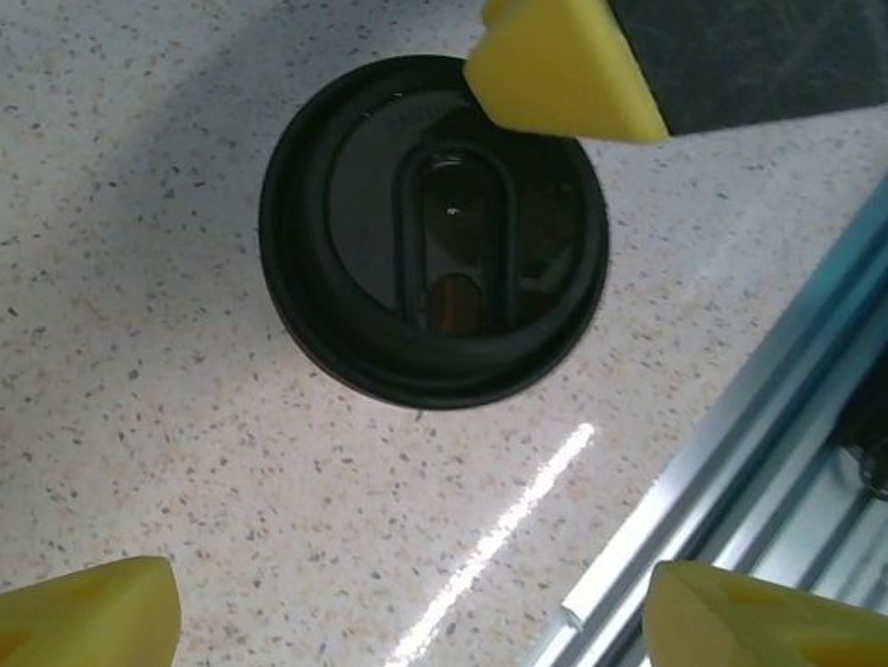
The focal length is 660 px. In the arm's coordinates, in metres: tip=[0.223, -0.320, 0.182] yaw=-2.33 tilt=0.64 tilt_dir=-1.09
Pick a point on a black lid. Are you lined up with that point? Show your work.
Black lid: at (438, 239)
Spot straight below the gripper: (309, 493)
Offset right in the picture ≈ 0.016 m
Offset up in the picture ≈ 0.065 m
Picture right, in the arm's axes = (cos(yaw), sin(yaw)) = (cos(-2.33), sin(-2.33)) = (-0.688, -0.725)
Picture up, in the arm's axes = (-sin(yaw), cos(yaw)) = (0.725, -0.688)
Move = offset right × picture right + offset up × picture up = 0.016 × (-0.688, -0.725) + 0.065 × (0.725, -0.688) = (0.036, -0.056) m
Target = tip + move = (0.223, -0.320) + (0.036, -0.056) = (0.259, -0.376) m
Distance to move = √(0.036² + (-0.056)²) = 0.067 m
Lined up (within 0.02 m)? 0.067 ≥ 0.02, so no
